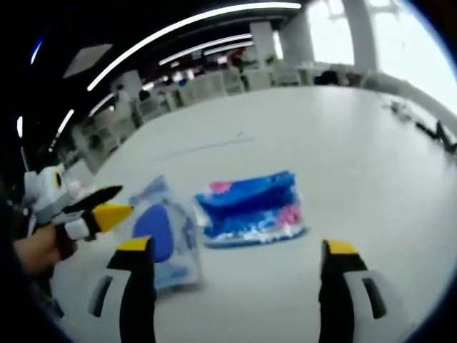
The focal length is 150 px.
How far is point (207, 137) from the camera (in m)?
0.421
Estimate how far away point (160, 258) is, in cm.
16.0
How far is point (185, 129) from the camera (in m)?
0.529
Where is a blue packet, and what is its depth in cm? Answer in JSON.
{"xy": [255, 211], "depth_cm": 18.8}
